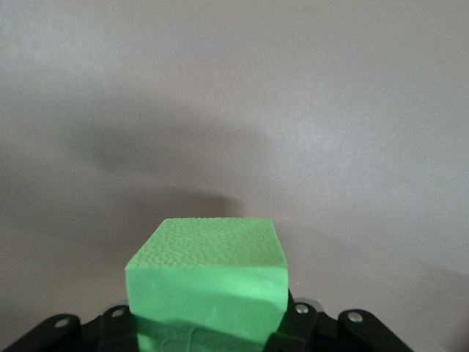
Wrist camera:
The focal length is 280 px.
(1) teleop here, will the green block fit between the pads at 0.1 metres open? Reply YES or NO.
Solution: YES
(2) What's the distance from my viewpoint to the green block? (in meters) Round it.
Solution: 0.11 metres
